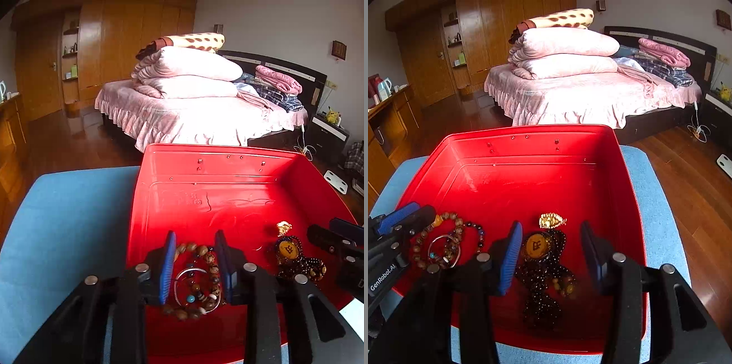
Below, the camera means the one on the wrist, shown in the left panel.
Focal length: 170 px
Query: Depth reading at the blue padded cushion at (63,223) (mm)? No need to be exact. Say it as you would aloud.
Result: one hundred ninety millimetres
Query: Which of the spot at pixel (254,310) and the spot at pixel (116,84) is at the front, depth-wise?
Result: the spot at pixel (254,310)
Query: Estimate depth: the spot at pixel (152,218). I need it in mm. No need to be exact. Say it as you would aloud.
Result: two hundred ten millimetres
